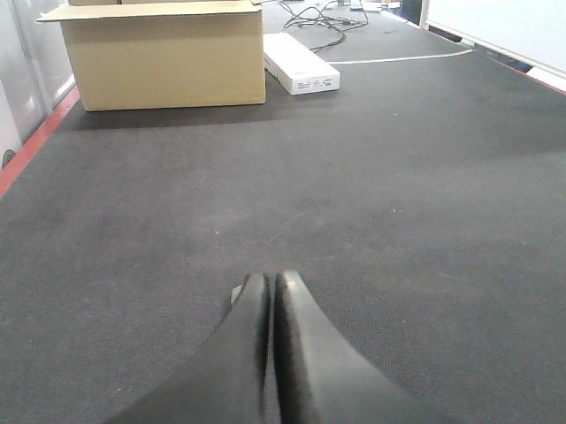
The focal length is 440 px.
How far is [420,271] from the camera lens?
1.829 ft

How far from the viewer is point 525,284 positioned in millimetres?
528

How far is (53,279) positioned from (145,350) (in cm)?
18.4

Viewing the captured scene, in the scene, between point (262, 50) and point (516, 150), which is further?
point (262, 50)

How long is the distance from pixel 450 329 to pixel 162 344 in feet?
1.015

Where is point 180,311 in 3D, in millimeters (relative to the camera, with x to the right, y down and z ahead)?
(-106, 138, 513)

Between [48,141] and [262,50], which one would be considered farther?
[262,50]

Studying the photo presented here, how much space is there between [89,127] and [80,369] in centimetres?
69.2

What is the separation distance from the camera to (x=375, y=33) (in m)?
1.817

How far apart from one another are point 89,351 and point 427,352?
350 millimetres

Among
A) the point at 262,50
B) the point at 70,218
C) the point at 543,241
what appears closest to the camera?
the point at 543,241

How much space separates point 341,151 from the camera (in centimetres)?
86.9

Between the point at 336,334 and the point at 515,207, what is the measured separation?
68.6cm

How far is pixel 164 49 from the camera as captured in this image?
1.020 meters

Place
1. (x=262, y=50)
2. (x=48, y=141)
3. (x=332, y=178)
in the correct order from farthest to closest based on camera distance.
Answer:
(x=262, y=50)
(x=48, y=141)
(x=332, y=178)

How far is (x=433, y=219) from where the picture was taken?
0.656m

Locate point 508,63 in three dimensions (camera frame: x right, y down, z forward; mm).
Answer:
(738, -409, 1385)

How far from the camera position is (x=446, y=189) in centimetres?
72.8

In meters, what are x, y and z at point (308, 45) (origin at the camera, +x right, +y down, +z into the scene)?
(0.136, -0.558, 1.657)

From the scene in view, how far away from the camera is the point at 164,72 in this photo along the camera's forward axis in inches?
41.34

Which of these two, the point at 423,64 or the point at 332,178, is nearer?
the point at 332,178

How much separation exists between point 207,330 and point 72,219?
1.090ft

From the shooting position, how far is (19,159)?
0.889m
